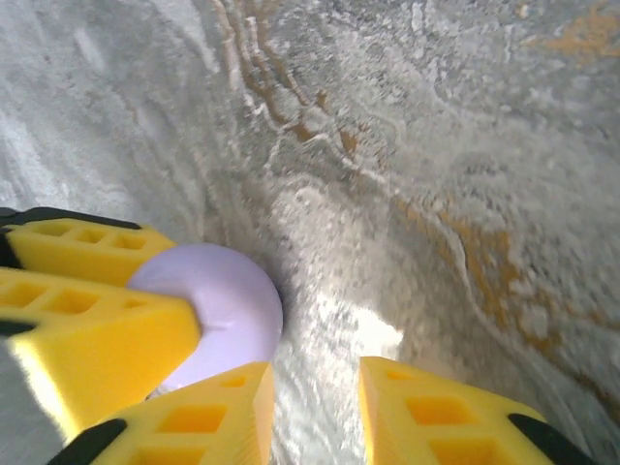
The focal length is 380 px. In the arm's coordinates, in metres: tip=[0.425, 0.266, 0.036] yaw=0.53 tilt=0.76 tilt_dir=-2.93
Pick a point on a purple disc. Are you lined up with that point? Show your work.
Purple disc: pixel (227, 300)
Going straight down, the gripper lands at: (354, 349)
Error right in the image ≈ -0.031 m
Error up in the image ≈ 0.012 m
Image right, in the arm's axes = (cos(yaw), sin(yaw)) = (cos(0.53), sin(0.53)) = (0.863, 0.506)
Image up, in the arm's axes = (-sin(yaw), cos(yaw)) = (-0.506, 0.863)
Move = error right · image right + error up · image up = -0.031 · (0.863, 0.506) + 0.012 · (-0.506, 0.863) = (-0.033, -0.005) m
Target = tip + move = (0.425, 0.266) + (-0.033, -0.005) = (0.392, 0.261) m
Distance to move = √((-0.033)² + (-0.005)²) = 0.033 m
Lined up (within 0.02 m)? 0.033 ≥ 0.02, so no
